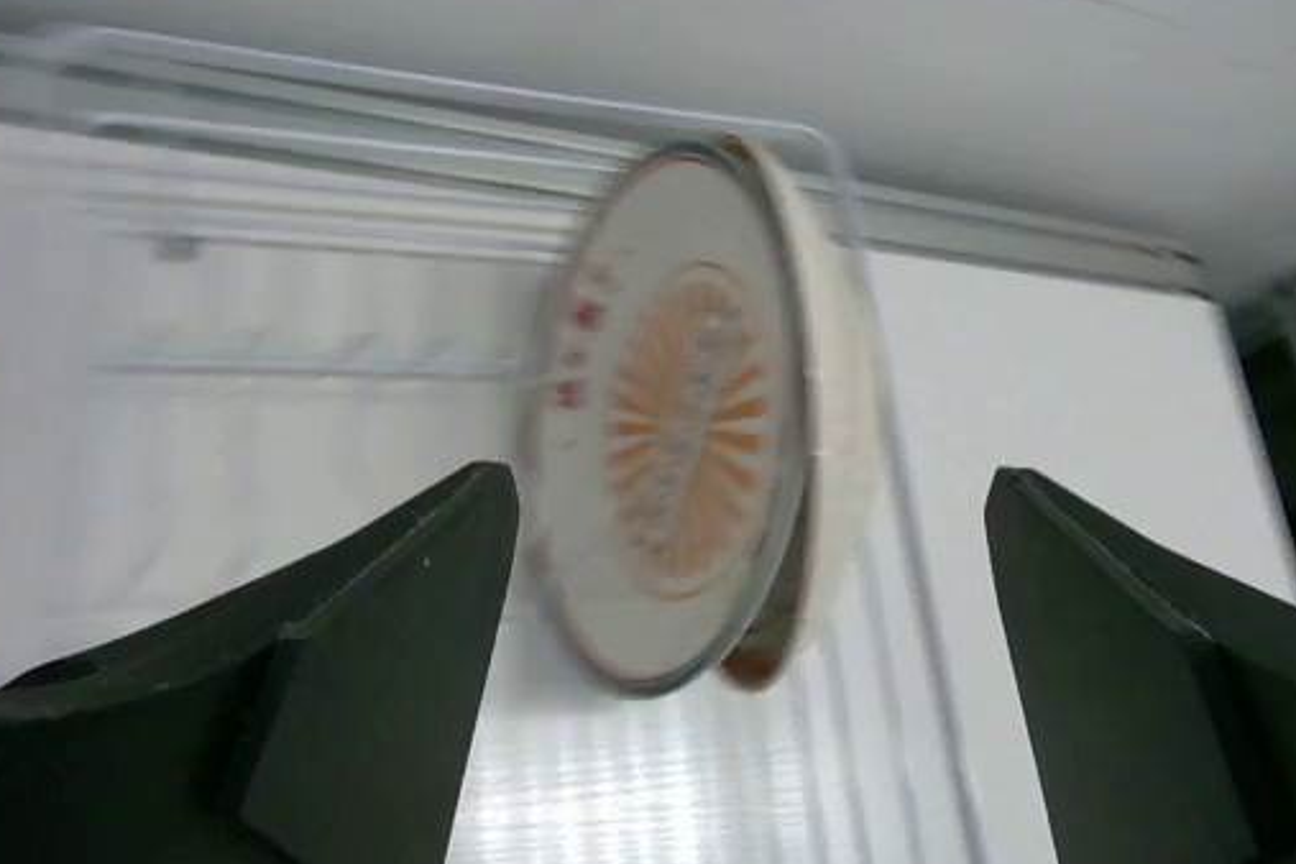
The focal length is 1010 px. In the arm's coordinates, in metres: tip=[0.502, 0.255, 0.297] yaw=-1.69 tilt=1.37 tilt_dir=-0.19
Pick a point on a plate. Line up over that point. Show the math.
Plate: pixel (665, 420)
Spot straight below the gripper: (473, 745)
Offset right in the image ≈ 0.046 m
Offset up in the image ≈ 0.107 m
Image right, in the arm's axes = (cos(yaw), sin(yaw)) = (cos(-1.69), sin(-1.69)) = (-0.119, -0.993)
Image up, in the arm's axes = (-sin(yaw), cos(yaw)) = (0.993, -0.119)
Move = offset right × image right + offset up × image up = 0.046 × (-0.119, -0.993) + 0.107 × (0.993, -0.119) = (0.101, -0.058) m
Target = tip + move = (0.502, 0.255) + (0.101, -0.058) = (0.603, 0.197) m
Length of the move = √(0.101² + (-0.058)²) = 0.116 m
Lined up before the move (within 0.02 m)? 0.116 ≥ 0.02, so no
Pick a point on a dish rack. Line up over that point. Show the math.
Dish rack: pixel (313, 279)
Spot straight below the gripper: (473, 745)
Offset right in the image ≈ -0.097 m
Offset up in the image ≈ 0.193 m
Image right, in the arm's axes = (cos(yaw), sin(yaw)) = (cos(-1.69), sin(-1.69)) = (-0.119, -0.993)
Image up, in the arm's axes = (-sin(yaw), cos(yaw)) = (0.993, -0.119)
Move = offset right × image right + offset up × image up = -0.097 × (-0.119, -0.993) + 0.193 × (0.993, -0.119) = (0.203, 0.073) m
Target = tip + move = (0.502, 0.255) + (0.203, 0.073) = (0.705, 0.328) m
Length of the move = √(0.203² + 0.073²) = 0.216 m
Lined up before the move (within 0.02 m)? 0.216 ≥ 0.02, so no
